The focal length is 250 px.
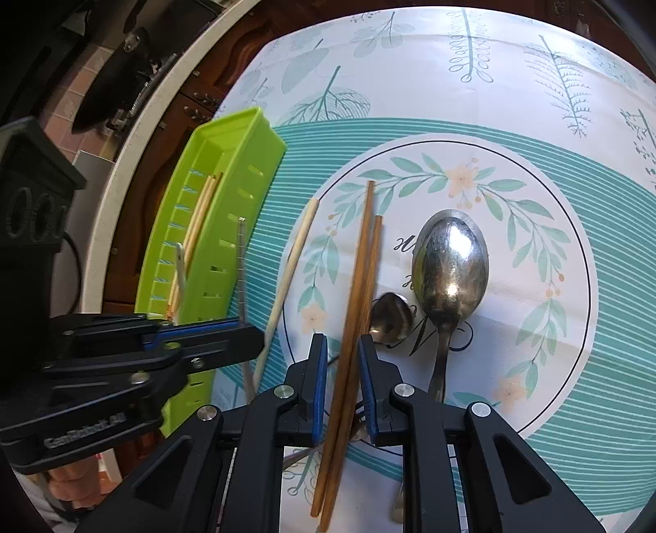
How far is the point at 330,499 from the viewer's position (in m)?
0.13

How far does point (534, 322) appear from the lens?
100 millimetres

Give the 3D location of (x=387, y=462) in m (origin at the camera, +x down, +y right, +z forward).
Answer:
(0.109, 0.029, 0.123)

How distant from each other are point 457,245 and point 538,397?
95mm

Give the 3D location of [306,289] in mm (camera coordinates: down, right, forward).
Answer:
(5, -21, 164)

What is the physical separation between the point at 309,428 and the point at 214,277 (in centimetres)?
14.3

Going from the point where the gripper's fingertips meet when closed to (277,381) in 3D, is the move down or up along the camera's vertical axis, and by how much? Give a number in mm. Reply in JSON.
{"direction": "down", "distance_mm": 34}

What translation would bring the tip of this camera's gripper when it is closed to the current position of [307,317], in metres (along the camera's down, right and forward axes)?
(-0.014, -0.021, 0.031)

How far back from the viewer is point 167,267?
228 millimetres

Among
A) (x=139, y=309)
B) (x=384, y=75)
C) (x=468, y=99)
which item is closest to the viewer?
(x=468, y=99)

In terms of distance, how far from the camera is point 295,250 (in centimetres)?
17.2

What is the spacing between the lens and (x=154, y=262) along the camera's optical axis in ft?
0.70

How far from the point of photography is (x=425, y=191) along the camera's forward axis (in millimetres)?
136

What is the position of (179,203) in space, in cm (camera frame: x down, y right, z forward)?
(-8.2, -16.7, 21.8)

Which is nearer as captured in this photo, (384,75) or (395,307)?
(395,307)

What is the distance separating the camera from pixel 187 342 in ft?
0.32

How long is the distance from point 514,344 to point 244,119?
24.5 centimetres

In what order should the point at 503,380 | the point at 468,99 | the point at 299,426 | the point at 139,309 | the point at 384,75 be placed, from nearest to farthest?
the point at 299,426, the point at 503,380, the point at 468,99, the point at 384,75, the point at 139,309

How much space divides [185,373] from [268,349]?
8.6cm

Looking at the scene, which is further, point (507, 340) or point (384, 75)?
point (384, 75)

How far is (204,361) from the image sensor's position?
0.314 ft

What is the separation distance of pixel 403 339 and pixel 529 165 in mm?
130

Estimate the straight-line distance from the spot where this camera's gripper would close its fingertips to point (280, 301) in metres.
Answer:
0.06

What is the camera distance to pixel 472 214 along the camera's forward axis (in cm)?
12.2

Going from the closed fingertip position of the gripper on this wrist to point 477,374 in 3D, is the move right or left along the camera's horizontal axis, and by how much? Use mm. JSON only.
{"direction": "right", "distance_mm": 71}
